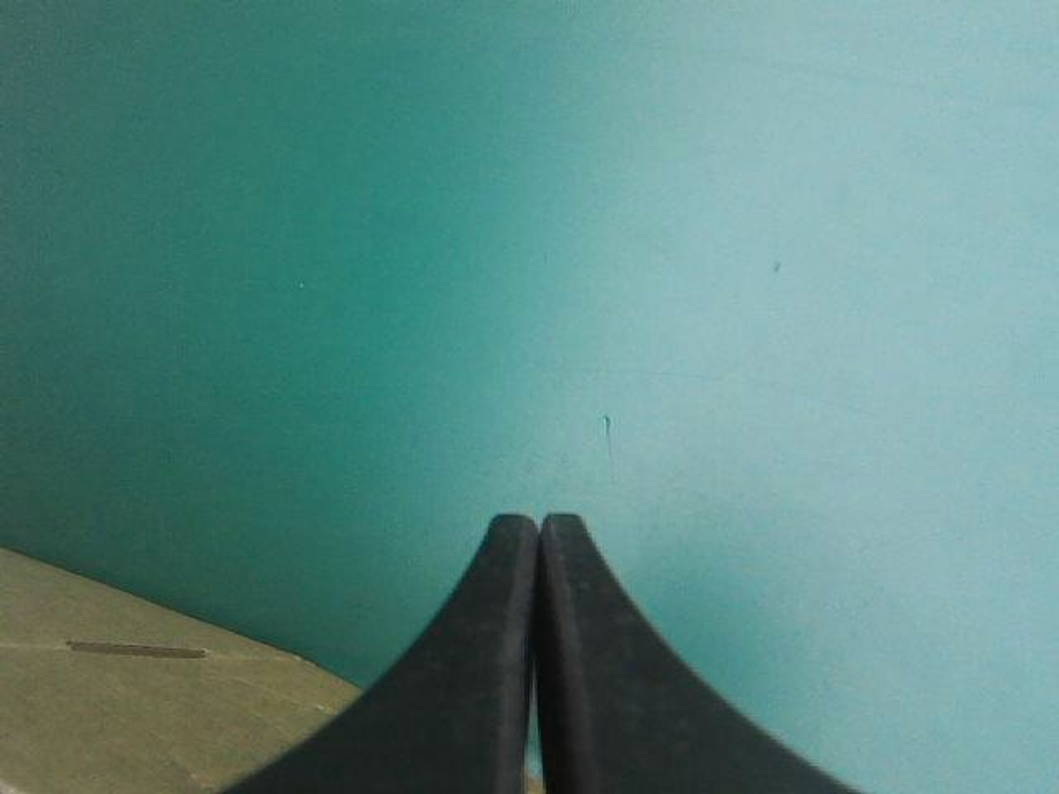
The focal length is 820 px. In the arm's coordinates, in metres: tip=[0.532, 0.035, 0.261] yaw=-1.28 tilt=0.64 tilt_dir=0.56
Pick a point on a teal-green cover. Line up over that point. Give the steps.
Teal-green cover: pixel (497, 250)
Where the gripper would land: (625, 571)
Error right in the image: about -0.053 m
Error up in the image: about 0.131 m
Image right, in the arm's axes = (cos(yaw), sin(yaw)) = (cos(-1.28), sin(-1.28)) = (0.287, -0.958)
Image up, in the arm's axes = (-sin(yaw), cos(yaw)) = (0.958, 0.287)
Move = error right * image right + error up * image up = -0.053 * (0.287, -0.958) + 0.131 * (0.958, 0.287) = (0.110, 0.088) m
Goal = tip + move = (0.532, 0.035) + (0.110, 0.088) = (0.642, 0.123) m
Distance to move = sqrt(0.110^2 + 0.088^2) = 0.141 m
Lined up before moving (within 0.02 m)? 0.141 >= 0.02, so no
